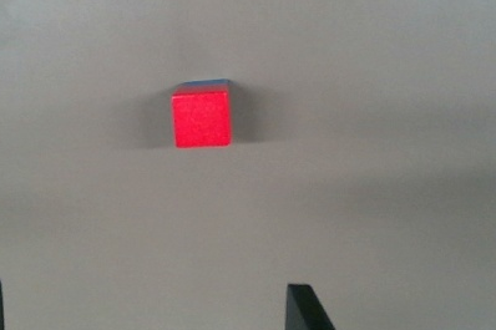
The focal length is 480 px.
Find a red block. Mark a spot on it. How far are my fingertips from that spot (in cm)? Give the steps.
Where the fingertips would meet: at (149, 295), depth ≈ 16.4 cm
Red block: at (201, 105), depth ≈ 42.3 cm
Forward = object depth - fingertip depth = 42.3 - 16.4 = 25.9 cm
Right of the fingertips ≈ 2.8 cm
Down from the fingertips ≈ -7.3 cm
Total distance = sqrt(forward^2 + right^2 + down^2) = sqrt(25.9^2 + 2.8^2 + (-7.3)^2) = 27.1 cm
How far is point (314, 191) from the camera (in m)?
0.53
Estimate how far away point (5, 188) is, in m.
0.57
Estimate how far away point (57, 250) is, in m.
0.58
